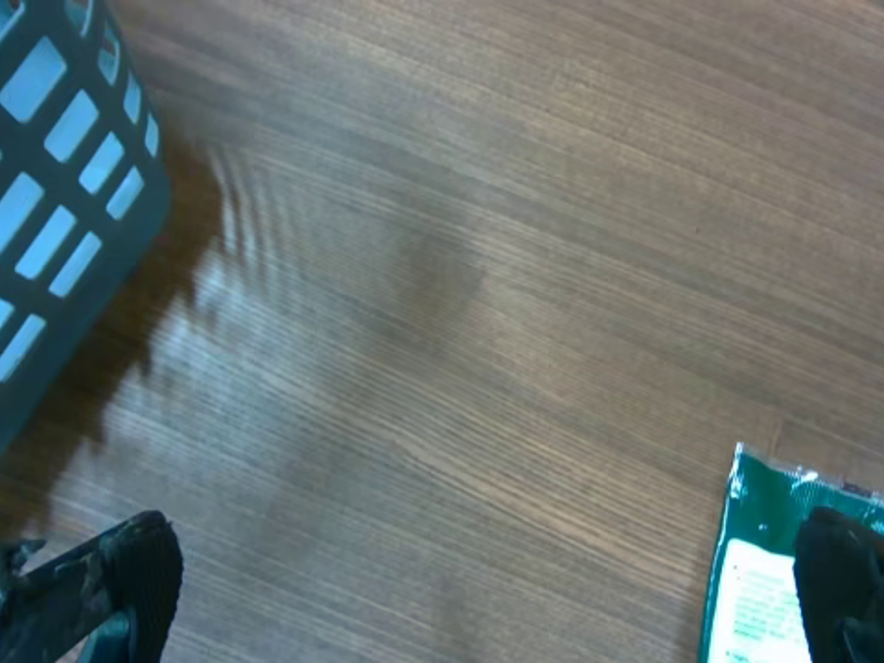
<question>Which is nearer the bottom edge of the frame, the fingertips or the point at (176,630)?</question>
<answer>The point at (176,630)</answer>
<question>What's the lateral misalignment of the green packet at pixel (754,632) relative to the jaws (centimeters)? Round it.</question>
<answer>11 centimeters to the right</answer>
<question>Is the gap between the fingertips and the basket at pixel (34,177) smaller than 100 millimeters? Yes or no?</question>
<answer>No</answer>
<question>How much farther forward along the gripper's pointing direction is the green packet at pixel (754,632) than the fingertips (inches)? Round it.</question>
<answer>4 inches</answer>
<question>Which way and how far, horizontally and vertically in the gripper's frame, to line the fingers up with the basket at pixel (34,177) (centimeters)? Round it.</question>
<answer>14 centimeters to the left, 3 centimeters up</answer>
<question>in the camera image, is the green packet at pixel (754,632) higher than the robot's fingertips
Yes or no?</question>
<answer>No</answer>
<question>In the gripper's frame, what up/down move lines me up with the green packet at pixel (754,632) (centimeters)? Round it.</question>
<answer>16 centimeters down</answer>
